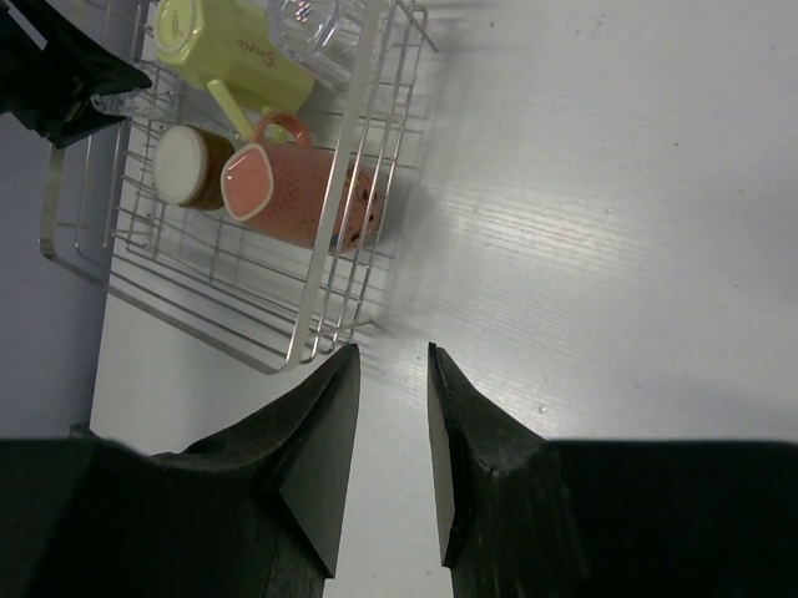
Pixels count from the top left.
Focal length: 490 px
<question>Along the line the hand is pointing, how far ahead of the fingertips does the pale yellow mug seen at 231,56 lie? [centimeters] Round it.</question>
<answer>29 centimeters</answer>
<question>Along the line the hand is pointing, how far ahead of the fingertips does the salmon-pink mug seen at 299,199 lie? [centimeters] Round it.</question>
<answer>18 centimeters</answer>
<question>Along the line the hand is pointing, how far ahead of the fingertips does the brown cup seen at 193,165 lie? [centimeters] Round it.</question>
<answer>25 centimeters</answer>
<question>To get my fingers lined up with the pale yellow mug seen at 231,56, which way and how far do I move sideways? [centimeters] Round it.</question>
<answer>left 13 centimeters</answer>
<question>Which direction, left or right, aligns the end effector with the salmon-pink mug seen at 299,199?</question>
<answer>left</answer>
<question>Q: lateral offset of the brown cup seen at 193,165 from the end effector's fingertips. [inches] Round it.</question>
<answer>left 7 inches</answer>
